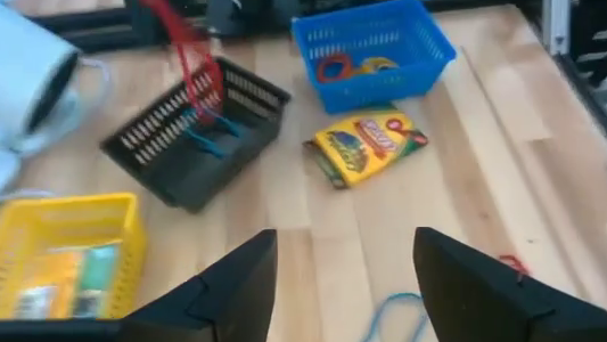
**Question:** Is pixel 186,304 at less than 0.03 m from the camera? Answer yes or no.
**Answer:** no

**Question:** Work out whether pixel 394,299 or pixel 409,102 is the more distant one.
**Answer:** pixel 409,102

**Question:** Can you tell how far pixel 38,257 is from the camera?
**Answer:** 0.325 m

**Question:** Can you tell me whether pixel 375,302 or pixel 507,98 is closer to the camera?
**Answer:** pixel 375,302

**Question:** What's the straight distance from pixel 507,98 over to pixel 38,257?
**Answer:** 0.496 m

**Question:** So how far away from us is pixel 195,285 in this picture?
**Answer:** 0.070 m

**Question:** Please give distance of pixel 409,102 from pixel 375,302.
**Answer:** 0.229 m

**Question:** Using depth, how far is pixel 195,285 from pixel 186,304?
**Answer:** 0.008 m

